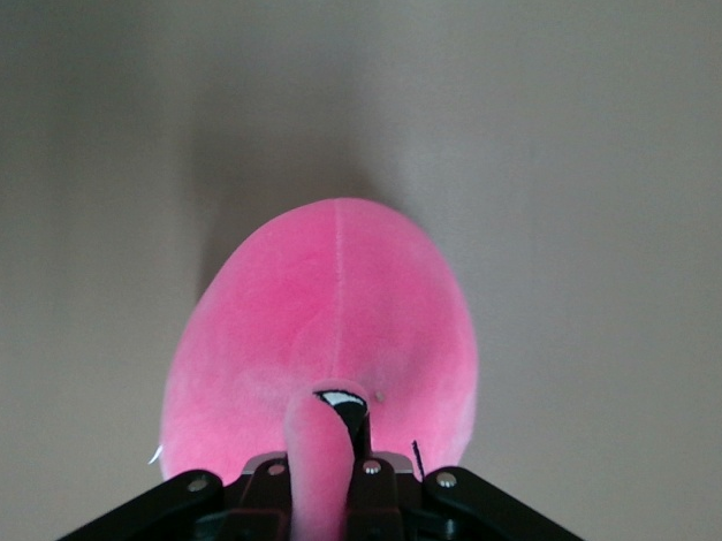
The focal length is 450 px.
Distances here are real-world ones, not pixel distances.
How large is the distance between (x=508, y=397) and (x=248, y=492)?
0.776 feet

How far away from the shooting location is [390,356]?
0.542ft

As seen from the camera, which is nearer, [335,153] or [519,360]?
[335,153]

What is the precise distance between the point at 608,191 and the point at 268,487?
0.28m

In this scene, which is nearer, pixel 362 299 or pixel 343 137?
pixel 362 299

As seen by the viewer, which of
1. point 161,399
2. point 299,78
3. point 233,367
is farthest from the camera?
point 161,399

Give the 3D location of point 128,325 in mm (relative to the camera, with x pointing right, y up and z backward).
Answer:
(-151, -36, -290)

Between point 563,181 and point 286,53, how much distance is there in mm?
193

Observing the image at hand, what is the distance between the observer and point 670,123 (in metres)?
0.28

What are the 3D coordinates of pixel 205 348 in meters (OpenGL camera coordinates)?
(-0.056, -0.028, -0.162)

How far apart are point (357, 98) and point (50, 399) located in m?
0.28

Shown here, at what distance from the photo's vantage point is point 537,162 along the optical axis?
284 millimetres

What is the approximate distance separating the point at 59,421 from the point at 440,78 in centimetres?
33.5

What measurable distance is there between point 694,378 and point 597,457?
0.09 meters

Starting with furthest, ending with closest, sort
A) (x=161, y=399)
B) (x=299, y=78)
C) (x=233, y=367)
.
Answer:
(x=161, y=399)
(x=299, y=78)
(x=233, y=367)

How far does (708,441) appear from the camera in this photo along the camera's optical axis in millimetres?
312

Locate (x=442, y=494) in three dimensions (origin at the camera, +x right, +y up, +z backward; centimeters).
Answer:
(1.9, -5.3, -10.5)

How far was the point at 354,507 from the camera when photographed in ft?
0.32

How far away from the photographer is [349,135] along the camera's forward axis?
0.28m

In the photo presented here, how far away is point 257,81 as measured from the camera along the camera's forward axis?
0.27 metres

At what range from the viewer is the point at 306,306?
0.16 metres

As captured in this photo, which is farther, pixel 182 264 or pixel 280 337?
pixel 182 264

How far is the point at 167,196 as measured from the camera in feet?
0.92
